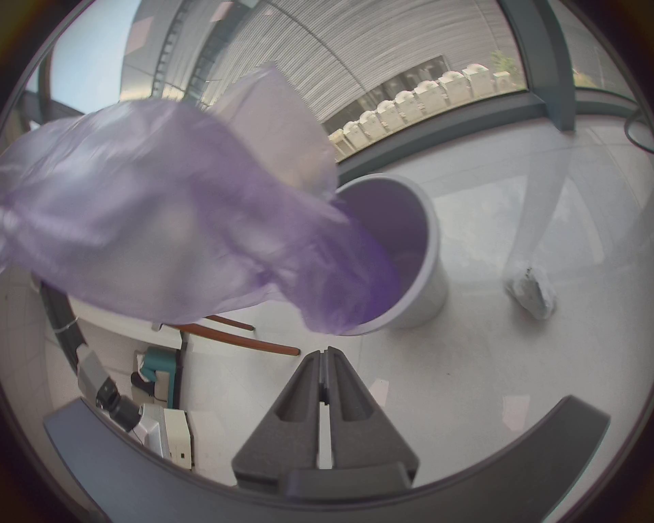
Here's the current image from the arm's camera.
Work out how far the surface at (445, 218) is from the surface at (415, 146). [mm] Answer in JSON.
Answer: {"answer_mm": 273}
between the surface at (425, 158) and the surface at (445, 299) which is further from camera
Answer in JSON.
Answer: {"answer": "surface at (425, 158)"}
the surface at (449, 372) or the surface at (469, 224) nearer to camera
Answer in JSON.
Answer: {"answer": "surface at (449, 372)"}
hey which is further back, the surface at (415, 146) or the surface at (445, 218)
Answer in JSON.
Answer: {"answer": "surface at (415, 146)"}
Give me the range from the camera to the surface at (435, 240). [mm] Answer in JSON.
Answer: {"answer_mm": 147}
